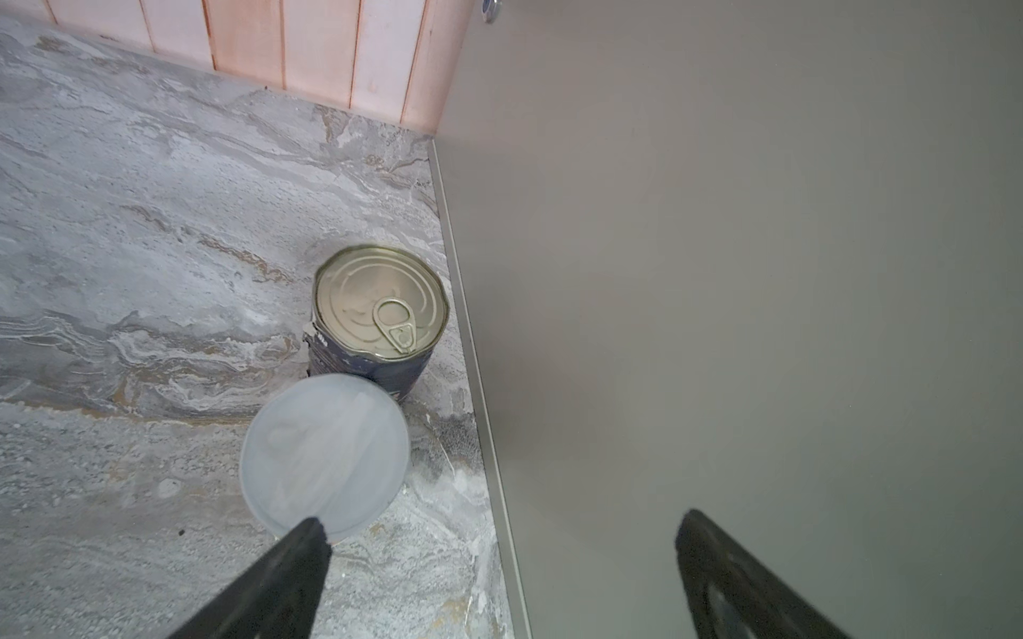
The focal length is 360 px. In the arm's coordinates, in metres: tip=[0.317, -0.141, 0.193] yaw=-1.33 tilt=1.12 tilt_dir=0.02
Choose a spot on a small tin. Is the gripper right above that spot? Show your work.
Small tin: pixel (326, 452)
Spot straight below the gripper: (383, 574)
Error right in the picture ≈ -0.048 m
Error up in the picture ≈ 0.042 m
Picture right, in the arm's axes = (cos(yaw), sin(yaw)) = (cos(-1.33), sin(-1.33)) = (0.238, -0.971)
Picture up, in the arm's axes = (-sin(yaw), cos(yaw)) = (0.971, 0.238)
Move = error right × picture right + error up × picture up = -0.048 × (0.238, -0.971) + 0.042 × (0.971, 0.238) = (0.029, 0.057) m
Goal = tip + move = (0.317, -0.141) + (0.029, 0.057) = (0.346, -0.084) m
Length of the move = √(0.029² + 0.057²) = 0.064 m
Lined up (within 0.02 m)? 0.064 ≥ 0.02, so no
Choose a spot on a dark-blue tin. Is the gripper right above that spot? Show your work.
Dark-blue tin: pixel (382, 316)
Spot straight below the gripper: (383, 574)
Error right in the picture ≈ -0.037 m
Error up in the picture ≈ 0.108 m
Picture right, in the arm's axes = (cos(yaw), sin(yaw)) = (cos(-1.33), sin(-1.33)) = (0.238, -0.971)
Picture up, in the arm's axes = (-sin(yaw), cos(yaw)) = (0.971, 0.238)
Move = error right × picture right + error up × picture up = -0.037 × (0.238, -0.971) + 0.108 × (0.971, 0.238) = (0.096, 0.062) m
Goal = tip + move = (0.317, -0.141) + (0.096, 0.062) = (0.413, -0.079) m
Length of the move = √(0.096² + 0.062²) = 0.114 m
Lined up (within 0.02 m)? 0.114 ≥ 0.02, so no
